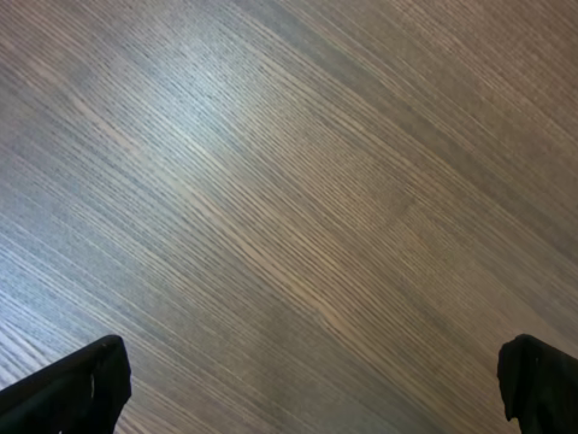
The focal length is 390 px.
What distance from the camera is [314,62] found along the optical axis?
24.9 centimetres

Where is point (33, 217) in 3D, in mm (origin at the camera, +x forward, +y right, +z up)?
(249, -154, 0)

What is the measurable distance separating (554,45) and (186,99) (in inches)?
9.79

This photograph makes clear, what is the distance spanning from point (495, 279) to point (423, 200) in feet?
0.241

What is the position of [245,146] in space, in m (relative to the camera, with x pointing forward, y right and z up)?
(0.250, -0.027, 0.044)

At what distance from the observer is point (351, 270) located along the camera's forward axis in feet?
0.827

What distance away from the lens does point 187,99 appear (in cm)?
24.9

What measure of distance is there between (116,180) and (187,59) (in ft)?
0.283

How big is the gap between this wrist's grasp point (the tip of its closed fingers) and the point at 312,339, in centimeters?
16.4

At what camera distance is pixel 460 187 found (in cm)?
25.2

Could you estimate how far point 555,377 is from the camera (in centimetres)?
7.3

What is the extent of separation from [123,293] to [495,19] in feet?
0.985

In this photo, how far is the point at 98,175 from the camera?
0.249 meters

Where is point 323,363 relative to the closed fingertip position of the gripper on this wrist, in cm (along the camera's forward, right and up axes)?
(15.8, 1.5, -6.1)

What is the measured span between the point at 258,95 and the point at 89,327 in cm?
17.8

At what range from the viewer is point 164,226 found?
0.250 m

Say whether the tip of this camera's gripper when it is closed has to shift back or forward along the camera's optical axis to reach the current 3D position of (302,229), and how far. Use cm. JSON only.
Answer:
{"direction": "forward", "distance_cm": 15.6}

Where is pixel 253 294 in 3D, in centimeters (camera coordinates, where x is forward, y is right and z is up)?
(25.2, -2.2, -4.9)

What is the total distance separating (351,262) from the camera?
252 millimetres

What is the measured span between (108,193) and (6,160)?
2.45 inches

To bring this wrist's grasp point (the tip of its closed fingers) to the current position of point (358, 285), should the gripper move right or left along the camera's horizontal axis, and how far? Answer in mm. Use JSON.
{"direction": "right", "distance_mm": 38}

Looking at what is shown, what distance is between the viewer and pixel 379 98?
250 mm
